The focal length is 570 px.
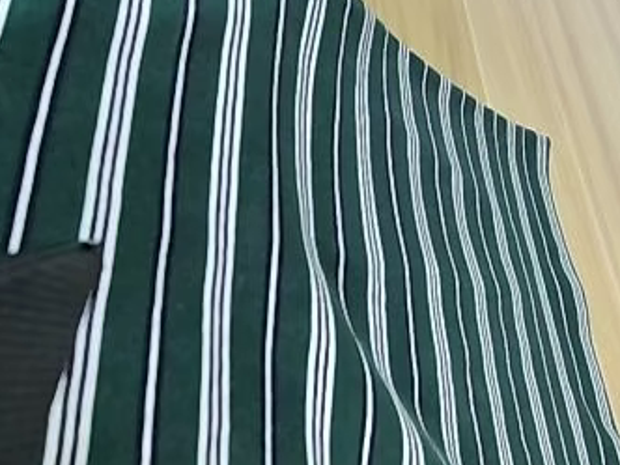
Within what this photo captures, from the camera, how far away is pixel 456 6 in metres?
0.379

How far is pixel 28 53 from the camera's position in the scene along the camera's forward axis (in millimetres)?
151

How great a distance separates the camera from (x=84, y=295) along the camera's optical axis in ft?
0.302

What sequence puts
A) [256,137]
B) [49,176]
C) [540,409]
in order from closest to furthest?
[49,176]
[256,137]
[540,409]

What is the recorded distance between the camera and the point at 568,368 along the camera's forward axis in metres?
0.322

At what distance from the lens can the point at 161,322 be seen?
15.2 cm

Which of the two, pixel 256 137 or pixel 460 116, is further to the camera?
pixel 460 116

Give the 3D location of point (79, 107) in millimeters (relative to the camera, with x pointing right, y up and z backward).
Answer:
(-63, 35, -156)

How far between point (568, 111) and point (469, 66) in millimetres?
143

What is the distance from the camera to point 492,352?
27.8 cm

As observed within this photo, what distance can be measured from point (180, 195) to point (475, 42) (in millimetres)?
284

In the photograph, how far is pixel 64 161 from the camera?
148 mm

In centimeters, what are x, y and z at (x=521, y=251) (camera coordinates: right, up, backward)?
(12.4, -1.1, -33.0)

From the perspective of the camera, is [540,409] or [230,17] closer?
[230,17]

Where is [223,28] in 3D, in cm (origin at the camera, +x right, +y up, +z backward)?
(-3.2, 7.4, -20.4)

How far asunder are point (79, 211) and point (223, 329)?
5.1 cm

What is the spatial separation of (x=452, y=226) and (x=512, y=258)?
5.4cm

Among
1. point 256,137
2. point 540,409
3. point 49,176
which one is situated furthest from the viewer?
point 540,409

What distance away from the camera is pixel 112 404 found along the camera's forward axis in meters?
0.138

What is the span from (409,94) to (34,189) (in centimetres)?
20.9

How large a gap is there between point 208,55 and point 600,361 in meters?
0.298

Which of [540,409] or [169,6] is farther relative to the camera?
[540,409]

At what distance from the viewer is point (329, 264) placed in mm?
212
